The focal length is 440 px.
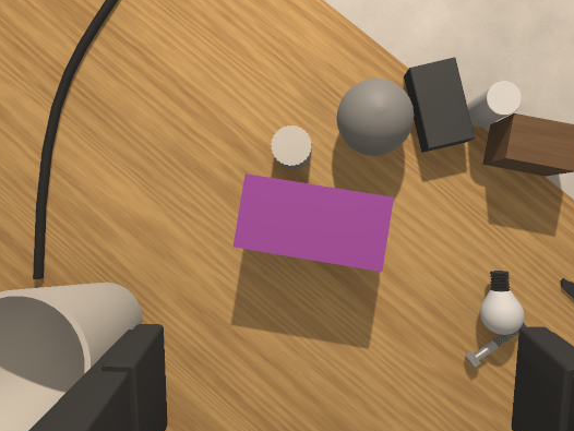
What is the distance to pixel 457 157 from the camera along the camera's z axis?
0.303 m

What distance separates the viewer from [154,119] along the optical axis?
314mm

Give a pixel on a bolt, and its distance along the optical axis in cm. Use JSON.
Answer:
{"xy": [489, 348], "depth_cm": 29.5}

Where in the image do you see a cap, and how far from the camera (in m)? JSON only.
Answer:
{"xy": [291, 147], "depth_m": 0.279}

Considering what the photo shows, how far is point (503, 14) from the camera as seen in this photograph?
0.301 metres

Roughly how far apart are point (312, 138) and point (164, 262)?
0.137m

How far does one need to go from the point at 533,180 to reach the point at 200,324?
0.252 meters

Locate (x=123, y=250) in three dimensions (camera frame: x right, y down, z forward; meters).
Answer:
(-0.116, 0.024, 0.316)

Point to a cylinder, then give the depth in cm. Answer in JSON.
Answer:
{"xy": [494, 104], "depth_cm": 26.3}

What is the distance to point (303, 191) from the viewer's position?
0.262 metres

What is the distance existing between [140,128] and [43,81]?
7.9cm

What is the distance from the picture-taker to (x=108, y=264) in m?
0.316

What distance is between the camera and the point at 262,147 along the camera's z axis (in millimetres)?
310

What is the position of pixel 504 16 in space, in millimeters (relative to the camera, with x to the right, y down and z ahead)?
(152, -139, 301)

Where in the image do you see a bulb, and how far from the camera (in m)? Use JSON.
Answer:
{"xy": [501, 306], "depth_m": 0.279}

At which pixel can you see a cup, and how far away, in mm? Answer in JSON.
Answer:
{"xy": [30, 351], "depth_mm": 275}

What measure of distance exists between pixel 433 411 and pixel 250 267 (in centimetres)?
16.0

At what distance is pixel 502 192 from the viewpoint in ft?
0.988

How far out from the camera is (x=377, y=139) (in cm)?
26.4

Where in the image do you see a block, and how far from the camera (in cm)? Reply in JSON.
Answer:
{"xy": [313, 222], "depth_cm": 26.2}
